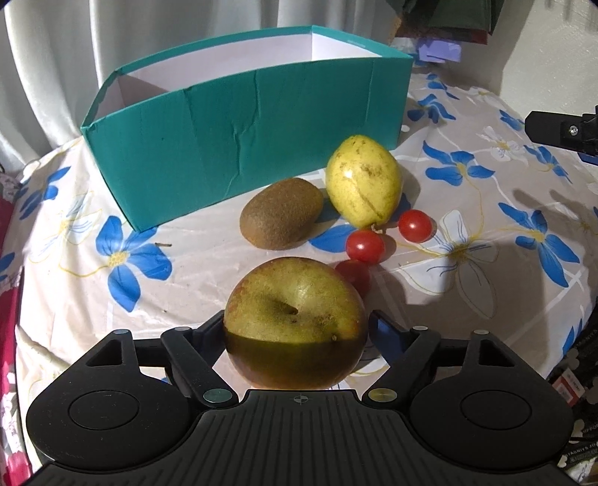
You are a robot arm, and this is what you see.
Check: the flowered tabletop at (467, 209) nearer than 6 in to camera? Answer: No
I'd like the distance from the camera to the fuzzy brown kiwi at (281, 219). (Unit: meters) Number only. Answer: 0.184
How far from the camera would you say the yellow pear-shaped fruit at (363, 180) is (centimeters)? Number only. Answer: 18.3
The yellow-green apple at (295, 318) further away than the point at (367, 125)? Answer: No
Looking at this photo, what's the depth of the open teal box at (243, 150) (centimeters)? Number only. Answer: 20.6
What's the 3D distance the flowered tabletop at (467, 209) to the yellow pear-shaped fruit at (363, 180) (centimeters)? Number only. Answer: 12.6
